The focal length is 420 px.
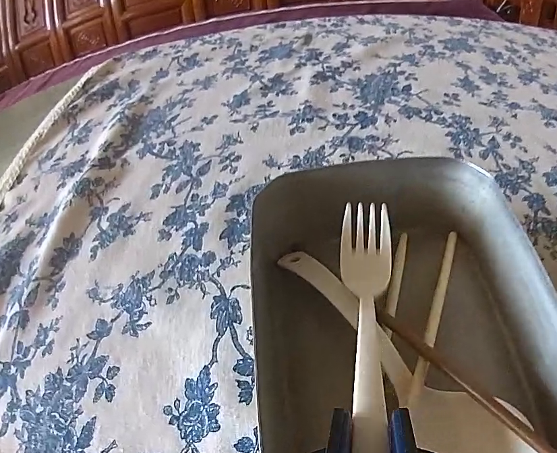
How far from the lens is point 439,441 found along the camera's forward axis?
0.448 ft

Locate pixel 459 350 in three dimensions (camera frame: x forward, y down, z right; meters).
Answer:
(0.182, 0.060, 0.088)

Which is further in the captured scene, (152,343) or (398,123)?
(398,123)

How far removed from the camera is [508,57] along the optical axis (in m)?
0.451

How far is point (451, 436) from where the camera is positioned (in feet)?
0.448

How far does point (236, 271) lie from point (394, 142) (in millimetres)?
166

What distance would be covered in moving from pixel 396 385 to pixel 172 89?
429 millimetres

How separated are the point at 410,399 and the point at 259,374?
2.57 inches

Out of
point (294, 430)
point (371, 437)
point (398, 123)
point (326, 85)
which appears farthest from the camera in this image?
point (326, 85)

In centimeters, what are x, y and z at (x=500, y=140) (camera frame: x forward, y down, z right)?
(30.9, -8.0, 18.0)

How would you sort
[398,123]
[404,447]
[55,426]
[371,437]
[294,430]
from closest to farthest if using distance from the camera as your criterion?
[404,447] → [371,437] → [294,430] → [55,426] → [398,123]

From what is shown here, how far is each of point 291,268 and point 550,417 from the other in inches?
5.91

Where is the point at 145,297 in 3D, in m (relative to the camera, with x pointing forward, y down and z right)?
(0.243, 0.039, -0.082)

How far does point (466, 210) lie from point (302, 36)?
0.427 meters

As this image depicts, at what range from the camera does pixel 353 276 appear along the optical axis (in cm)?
17.6

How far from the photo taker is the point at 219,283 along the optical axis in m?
0.241

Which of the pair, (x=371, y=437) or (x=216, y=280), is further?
(x=216, y=280)

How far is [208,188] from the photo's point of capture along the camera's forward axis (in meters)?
0.311

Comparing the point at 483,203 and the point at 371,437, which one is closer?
the point at 371,437

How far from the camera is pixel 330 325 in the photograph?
20.6 cm

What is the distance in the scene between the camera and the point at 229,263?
25.2 centimetres

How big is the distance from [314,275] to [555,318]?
0.380ft

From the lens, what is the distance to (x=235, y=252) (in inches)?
10.11
